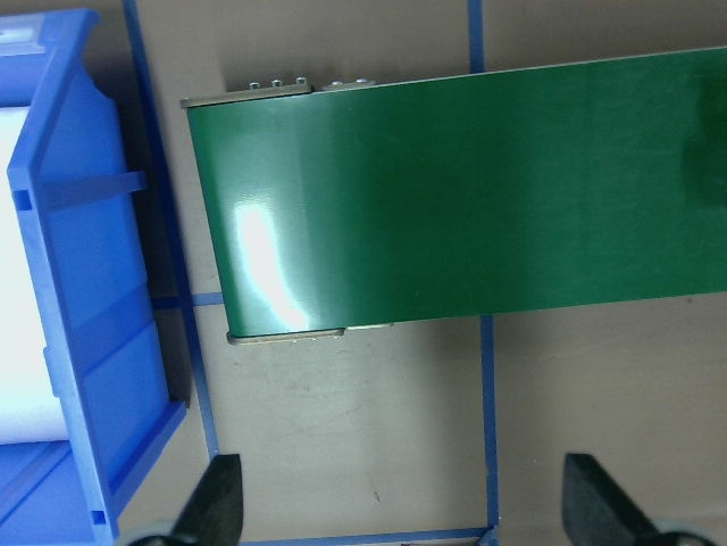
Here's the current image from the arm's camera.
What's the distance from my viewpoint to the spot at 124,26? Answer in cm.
The spot at 124,26 sits about 37.2 cm away.

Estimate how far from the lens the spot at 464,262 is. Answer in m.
Looks like 0.341 m.

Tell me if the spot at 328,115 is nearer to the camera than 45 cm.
Yes

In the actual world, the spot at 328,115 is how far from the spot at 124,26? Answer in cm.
About 17.7 cm.

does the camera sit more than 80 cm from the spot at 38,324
No

